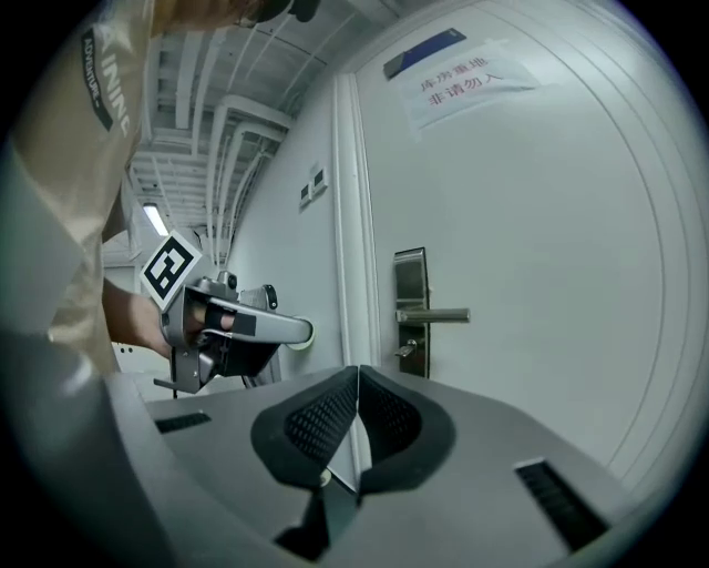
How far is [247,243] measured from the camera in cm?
172.0

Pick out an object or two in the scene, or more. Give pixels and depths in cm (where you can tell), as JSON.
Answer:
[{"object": "paper notice", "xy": [471, 78]}, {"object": "handle", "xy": [434, 316], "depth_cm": 24.4}, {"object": "key", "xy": [408, 351], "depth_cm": 33.2}]

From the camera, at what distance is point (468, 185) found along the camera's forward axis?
0.247m

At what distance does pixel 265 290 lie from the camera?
1.549ft

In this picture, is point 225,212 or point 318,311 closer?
point 318,311

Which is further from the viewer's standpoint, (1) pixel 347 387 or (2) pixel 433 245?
(2) pixel 433 245

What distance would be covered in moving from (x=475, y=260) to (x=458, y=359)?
185mm

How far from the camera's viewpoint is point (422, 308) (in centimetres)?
31.2

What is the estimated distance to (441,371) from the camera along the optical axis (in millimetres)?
293

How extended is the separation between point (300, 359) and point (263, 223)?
1.084m

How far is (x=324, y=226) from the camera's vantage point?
55.7 cm

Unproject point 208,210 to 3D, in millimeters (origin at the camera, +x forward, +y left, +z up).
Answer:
(1826, 2162, 1086)

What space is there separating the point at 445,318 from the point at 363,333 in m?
0.237

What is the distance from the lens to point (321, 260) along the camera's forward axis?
0.567m

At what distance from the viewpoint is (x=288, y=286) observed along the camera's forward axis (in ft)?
2.587

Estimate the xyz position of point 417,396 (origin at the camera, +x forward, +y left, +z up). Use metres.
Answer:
(0.063, -0.026, -0.048)

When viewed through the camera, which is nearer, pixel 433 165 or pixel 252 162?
pixel 433 165

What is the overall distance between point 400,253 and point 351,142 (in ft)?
1.337
